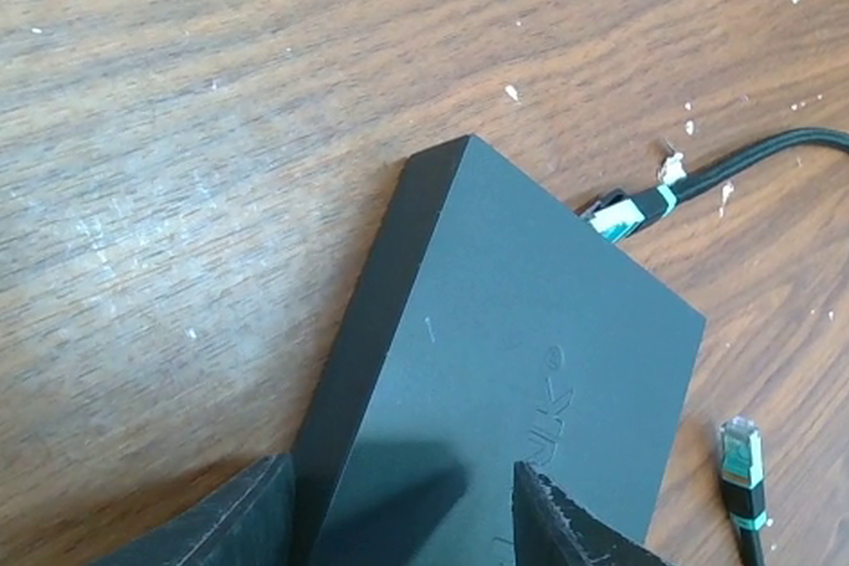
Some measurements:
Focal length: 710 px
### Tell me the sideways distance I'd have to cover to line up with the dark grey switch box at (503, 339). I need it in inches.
right 1 in

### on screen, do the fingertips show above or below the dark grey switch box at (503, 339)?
below

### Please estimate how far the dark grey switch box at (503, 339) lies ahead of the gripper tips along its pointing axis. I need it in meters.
0.03 m

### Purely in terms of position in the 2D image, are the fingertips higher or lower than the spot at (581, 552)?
higher

